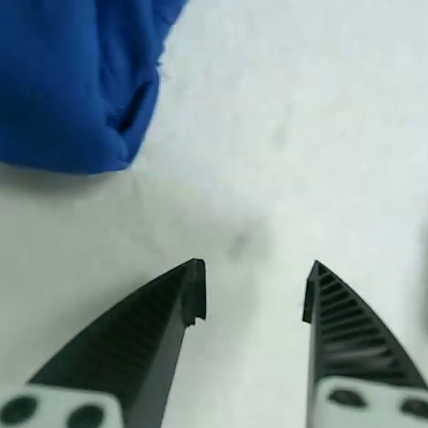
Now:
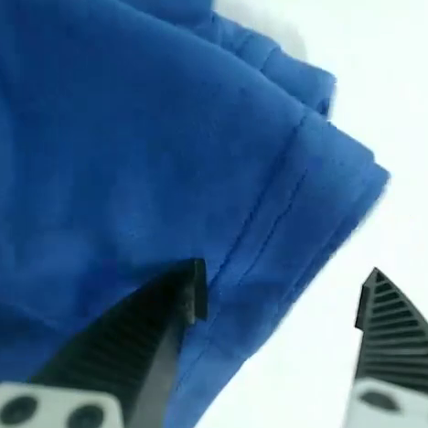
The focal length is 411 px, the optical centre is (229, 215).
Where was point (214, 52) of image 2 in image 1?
out of view
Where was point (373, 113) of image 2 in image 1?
out of view
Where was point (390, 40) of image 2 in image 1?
out of view
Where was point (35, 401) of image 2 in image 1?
on the gripper
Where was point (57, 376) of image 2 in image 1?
on the gripper
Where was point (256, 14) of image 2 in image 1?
out of view
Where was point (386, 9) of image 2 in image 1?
out of view
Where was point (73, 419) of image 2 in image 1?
on the gripper
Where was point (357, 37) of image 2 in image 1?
out of view
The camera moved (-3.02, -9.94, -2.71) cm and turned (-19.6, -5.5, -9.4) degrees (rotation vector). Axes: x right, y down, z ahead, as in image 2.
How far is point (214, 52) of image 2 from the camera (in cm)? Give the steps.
Same point in image 1: out of view, so can't triangulate
Depth by eye ≈ 11.1 cm
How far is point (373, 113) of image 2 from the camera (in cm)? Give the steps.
Same point in image 1: out of view, so can't triangulate
Depth by eye ≈ 13.5 cm
